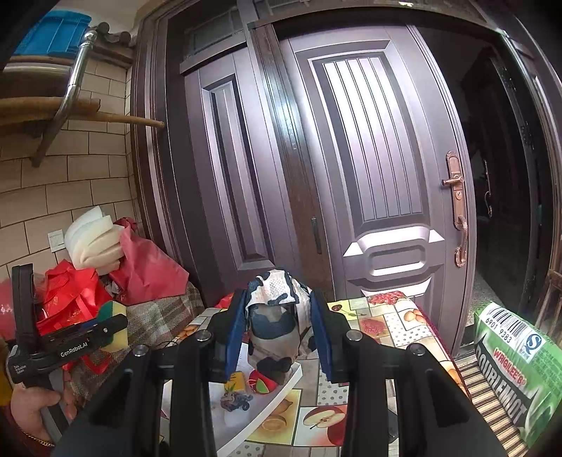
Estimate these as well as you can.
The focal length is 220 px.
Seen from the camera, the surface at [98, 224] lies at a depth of 60.0 cm.
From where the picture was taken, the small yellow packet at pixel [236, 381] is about 43.4 cm away.
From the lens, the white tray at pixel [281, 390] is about 38.3 cm away.
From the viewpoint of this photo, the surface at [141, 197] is 95.3 cm away.
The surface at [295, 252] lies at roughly 101.7 cm from the camera.
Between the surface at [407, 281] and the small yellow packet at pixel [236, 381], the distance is 88.8 cm.
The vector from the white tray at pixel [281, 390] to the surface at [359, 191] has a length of 82.0 cm.
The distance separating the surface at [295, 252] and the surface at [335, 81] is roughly 85.3 cm.
